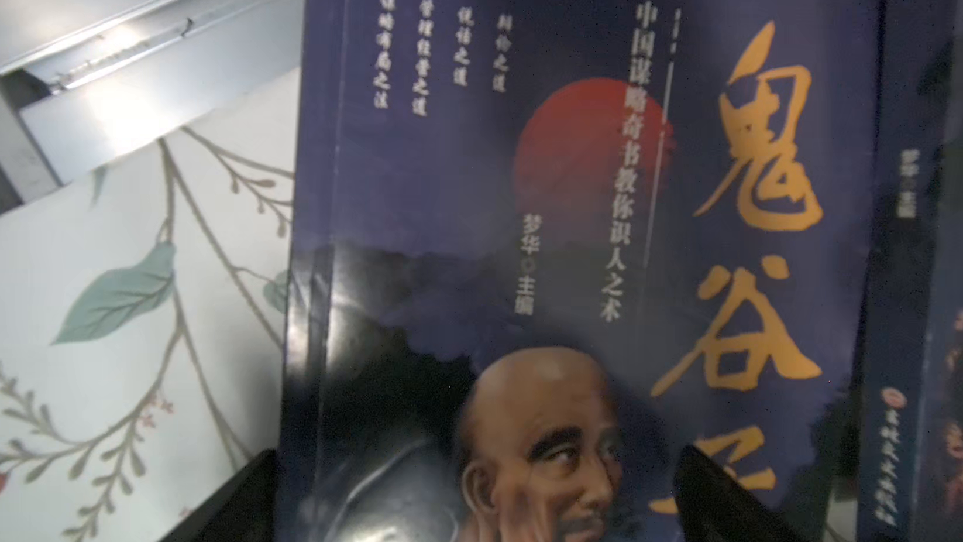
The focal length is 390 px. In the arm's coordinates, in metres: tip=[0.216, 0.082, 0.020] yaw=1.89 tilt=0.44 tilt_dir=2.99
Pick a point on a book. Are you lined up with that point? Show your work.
Book: at (588, 119)
Going straight down, the gripper lands at: (476, 467)
Gap right in the image ≈ 0.025 m
Gap up in the image ≈ 0.076 m
Image right, in the arm's axes = (cos(yaw), sin(yaw)) = (cos(1.89), sin(1.89)) = (-0.314, 0.949)
Image up, in the arm's axes = (-sin(yaw), cos(yaw)) = (-0.949, -0.314)
Move = gap right * image right + gap up * image up = 0.025 * (-0.314, 0.949) + 0.076 * (-0.949, -0.314) = (-0.080, 0.000) m
Goal = tip + move = (0.216, 0.082) + (-0.080, 0.000) = (0.136, 0.082) m
Length of the move = sqrt((-0.080)^2 + 0.000^2) = 0.080 m
Lined up (within 0.02 m)? 0.080 >= 0.02, so no
